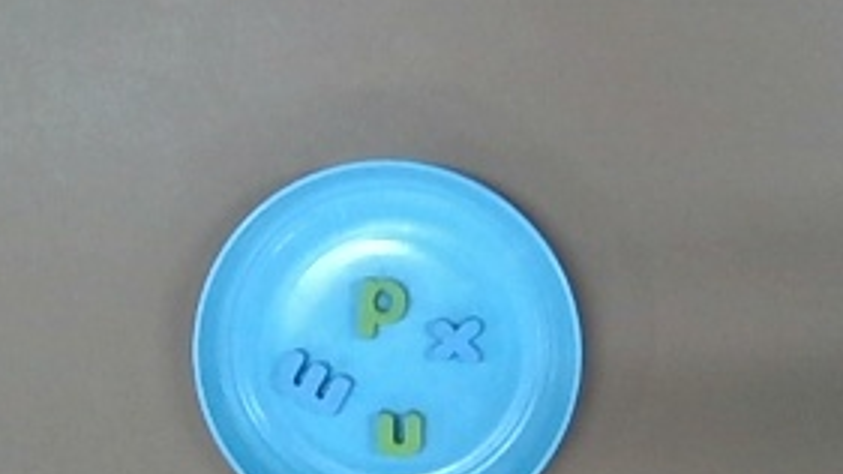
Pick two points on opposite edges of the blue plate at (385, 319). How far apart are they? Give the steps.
Real size ≈ 19.8 cm
Edge pixels: (196, 352), (580, 352)
Size in pixels = 580 − 196 = 384 px
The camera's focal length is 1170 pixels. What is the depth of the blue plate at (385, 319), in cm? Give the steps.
Distance from the camera = focal length × real size ÷ size in pixels = 1170 × 19.8 ÷ 384 = 60.3 cm
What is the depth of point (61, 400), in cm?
62.7
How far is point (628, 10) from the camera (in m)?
0.60
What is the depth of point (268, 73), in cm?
61.0
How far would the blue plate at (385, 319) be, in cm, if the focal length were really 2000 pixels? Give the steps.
Distance from the camera = focal length × real size ÷ size in pixels = 2000 × 19.8 ÷ 384 = 103.1 cm
